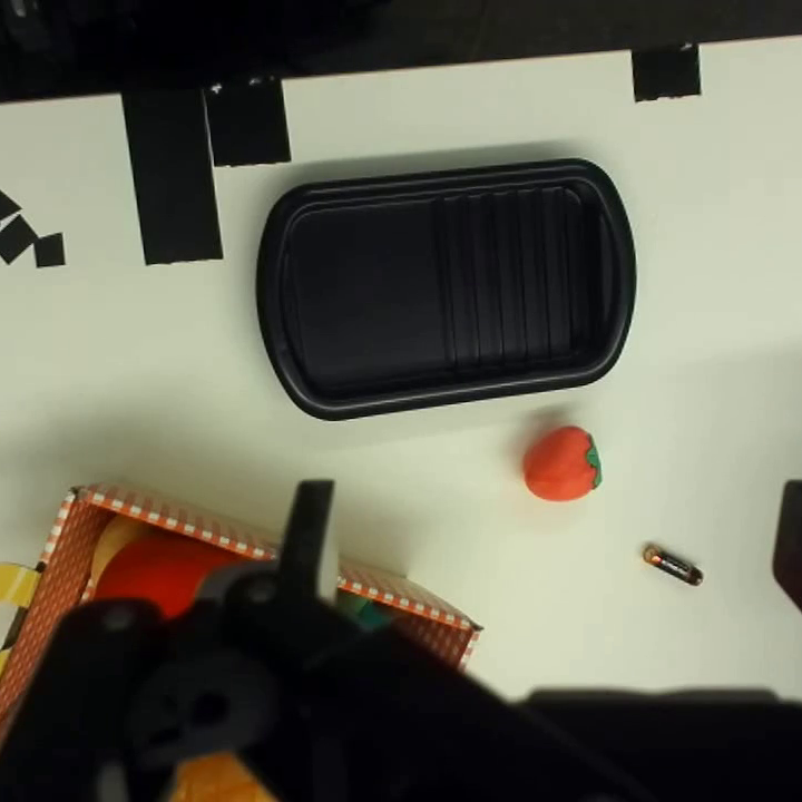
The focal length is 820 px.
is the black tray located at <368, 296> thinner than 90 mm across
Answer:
No.
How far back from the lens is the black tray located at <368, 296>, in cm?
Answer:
54.9 cm.
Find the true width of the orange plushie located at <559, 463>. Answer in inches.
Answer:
2.2 in.
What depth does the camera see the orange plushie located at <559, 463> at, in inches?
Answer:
22.2 in.
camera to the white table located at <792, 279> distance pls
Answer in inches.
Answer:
23.8 in.
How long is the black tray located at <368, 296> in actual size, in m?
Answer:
0.254 m.
